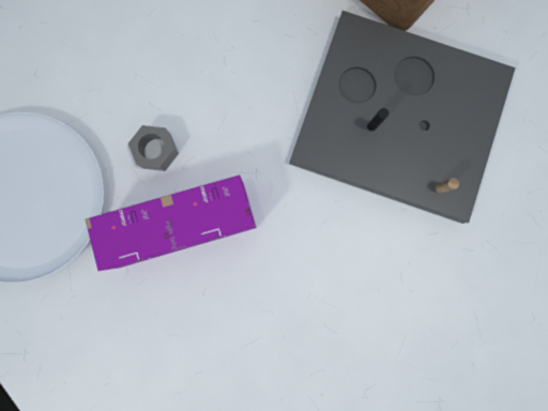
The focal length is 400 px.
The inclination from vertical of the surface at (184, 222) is 90 degrees.
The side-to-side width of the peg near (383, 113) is 0.8 cm.
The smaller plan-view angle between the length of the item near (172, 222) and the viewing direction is 69 degrees.
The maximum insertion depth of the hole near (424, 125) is 0.5 cm.
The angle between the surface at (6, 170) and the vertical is 90 degrees.
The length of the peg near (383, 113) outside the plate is 3.3 cm.
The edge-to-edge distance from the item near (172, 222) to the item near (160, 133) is 2.8 cm.
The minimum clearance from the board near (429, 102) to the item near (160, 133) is 9.1 cm.
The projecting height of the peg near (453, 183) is 2.3 cm.
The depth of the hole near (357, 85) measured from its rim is 0.4 cm.
